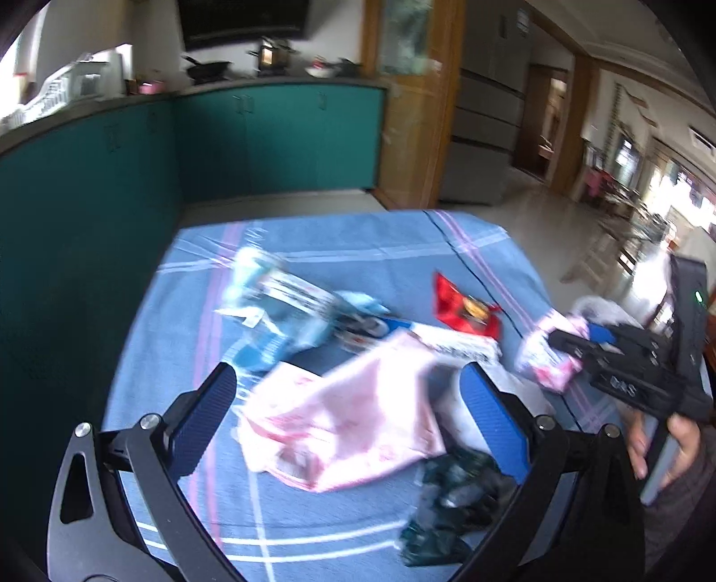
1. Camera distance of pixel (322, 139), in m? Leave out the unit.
1.53
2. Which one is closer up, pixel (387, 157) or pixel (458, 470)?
pixel (458, 470)
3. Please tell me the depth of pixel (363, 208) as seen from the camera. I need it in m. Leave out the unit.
1.67
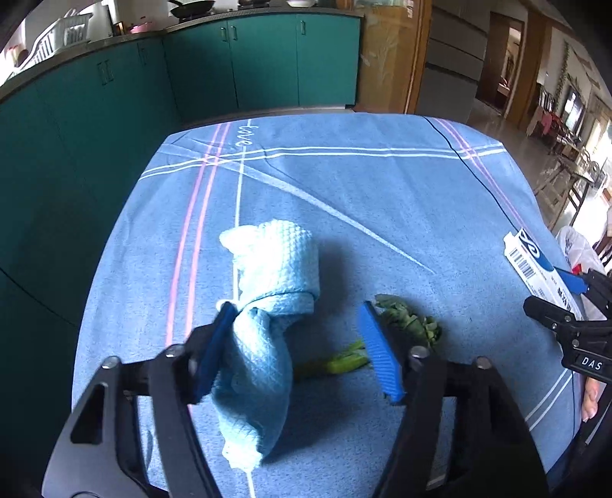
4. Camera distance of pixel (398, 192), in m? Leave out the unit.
0.20
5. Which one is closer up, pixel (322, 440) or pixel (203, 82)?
pixel (322, 440)
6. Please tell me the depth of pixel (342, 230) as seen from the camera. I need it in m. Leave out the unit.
0.17
